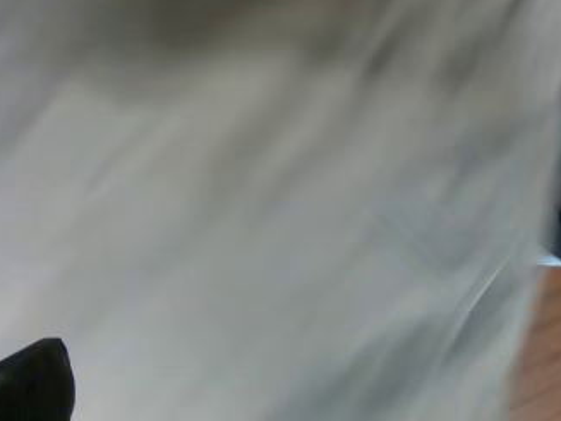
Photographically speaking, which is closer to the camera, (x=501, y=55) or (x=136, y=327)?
(x=501, y=55)

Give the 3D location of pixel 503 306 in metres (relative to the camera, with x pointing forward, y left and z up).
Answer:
(0.250, -0.103, -0.044)

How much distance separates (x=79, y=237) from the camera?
23.7 centimetres

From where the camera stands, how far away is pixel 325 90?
229mm

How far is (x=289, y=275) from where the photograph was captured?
244mm

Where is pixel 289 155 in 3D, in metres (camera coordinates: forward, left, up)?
(0.235, -0.004, 0.023)

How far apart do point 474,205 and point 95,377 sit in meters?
0.18

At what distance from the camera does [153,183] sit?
0.770 ft

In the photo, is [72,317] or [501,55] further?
[72,317]

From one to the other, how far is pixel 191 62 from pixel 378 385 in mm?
163

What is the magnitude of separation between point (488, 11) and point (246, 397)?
0.19 metres

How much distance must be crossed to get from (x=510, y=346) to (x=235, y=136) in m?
0.16

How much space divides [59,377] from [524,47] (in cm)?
20.5

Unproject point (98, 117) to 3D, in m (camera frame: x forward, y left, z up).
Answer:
(0.230, 0.072, 0.037)

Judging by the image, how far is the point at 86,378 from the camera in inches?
9.74

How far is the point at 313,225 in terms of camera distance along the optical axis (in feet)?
0.79

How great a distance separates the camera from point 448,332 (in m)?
0.25

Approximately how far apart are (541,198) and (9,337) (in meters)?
0.23

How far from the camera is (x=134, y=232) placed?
23.8cm

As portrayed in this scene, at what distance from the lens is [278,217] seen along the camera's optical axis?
0.785 ft

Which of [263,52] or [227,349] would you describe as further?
[227,349]
